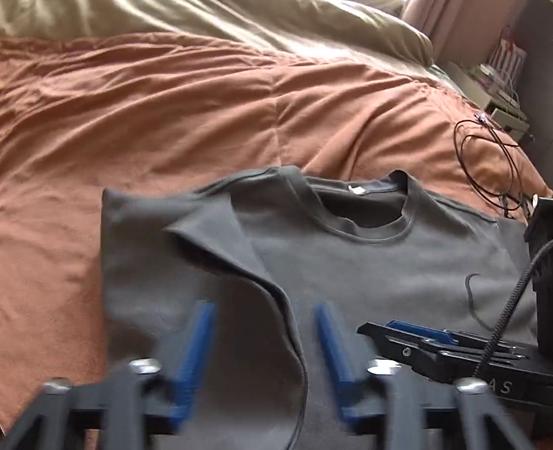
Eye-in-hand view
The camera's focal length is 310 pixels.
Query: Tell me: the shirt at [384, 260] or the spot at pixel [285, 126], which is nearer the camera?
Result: the shirt at [384, 260]
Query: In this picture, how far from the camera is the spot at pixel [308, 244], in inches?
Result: 12.2 in
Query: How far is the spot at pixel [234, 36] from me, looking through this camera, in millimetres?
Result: 544 mm
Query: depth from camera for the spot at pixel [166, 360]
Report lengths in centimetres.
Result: 7.9 cm
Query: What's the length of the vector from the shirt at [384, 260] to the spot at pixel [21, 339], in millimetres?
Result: 366 mm
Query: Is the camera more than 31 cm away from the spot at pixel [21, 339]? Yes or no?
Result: no
